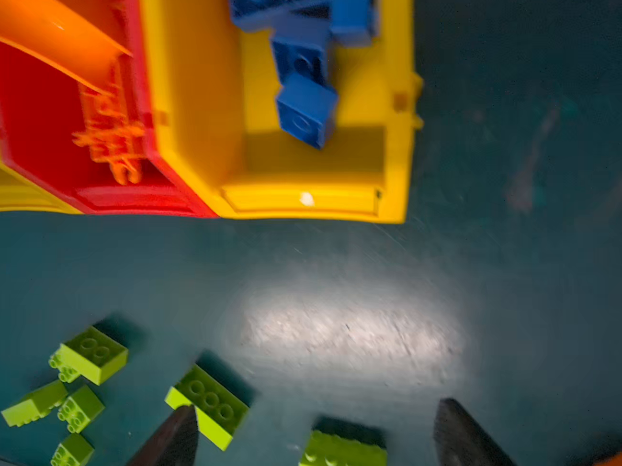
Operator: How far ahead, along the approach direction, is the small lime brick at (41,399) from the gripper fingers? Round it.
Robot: Approximately 17 cm
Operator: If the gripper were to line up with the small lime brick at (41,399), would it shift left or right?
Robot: Left
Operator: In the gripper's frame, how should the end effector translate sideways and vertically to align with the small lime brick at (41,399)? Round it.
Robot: Left by 28 cm, down by 21 cm
